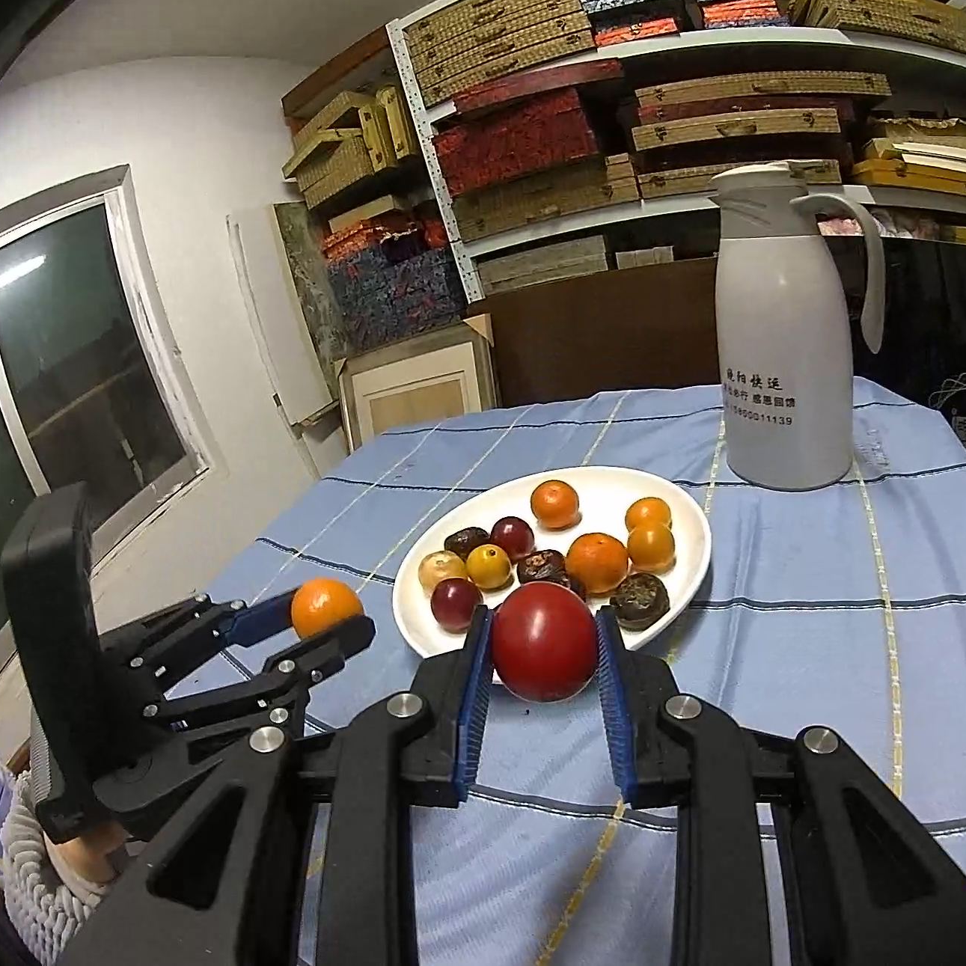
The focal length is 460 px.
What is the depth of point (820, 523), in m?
0.346
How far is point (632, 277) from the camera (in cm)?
108.1
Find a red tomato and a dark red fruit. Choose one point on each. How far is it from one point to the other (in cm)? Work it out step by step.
Red tomato: at (544, 633), depth ~ 10.7 cm
Dark red fruit: at (453, 599), depth ~ 32.7 cm
Difference across the image ~ 7.8 cm
Depth difference = 32.7 - 10.7 = 22.0 cm
Straight-line distance = sqrt(difference across the image**2 + depth difference**2) = sqrt(7.8**2 + 22.0**2) = 23.3 cm
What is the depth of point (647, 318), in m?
1.120
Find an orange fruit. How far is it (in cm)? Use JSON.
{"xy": [319, 602], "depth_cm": 18.4}
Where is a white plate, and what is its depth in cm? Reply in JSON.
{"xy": [607, 491], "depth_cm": 44.0}
